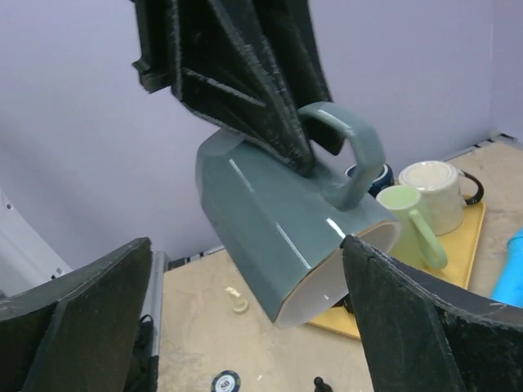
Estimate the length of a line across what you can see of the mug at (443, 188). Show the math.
True size ≈ 9.7 cm
Edges: (424, 161), (463, 215)
Apparent size = √((463 - 424)² + (215 - 161)²) = 67 px
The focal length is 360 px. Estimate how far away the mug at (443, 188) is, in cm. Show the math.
Depth = focal length × true size / apparent size = 360 × 9.7 / 67 = 52.1 cm
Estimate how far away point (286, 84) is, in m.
0.157
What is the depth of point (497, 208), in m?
0.541
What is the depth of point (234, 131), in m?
0.185
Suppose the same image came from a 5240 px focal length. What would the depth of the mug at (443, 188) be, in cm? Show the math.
Depth = focal length × true size / apparent size = 5240 × 9.7 / 67 = 758.6 cm
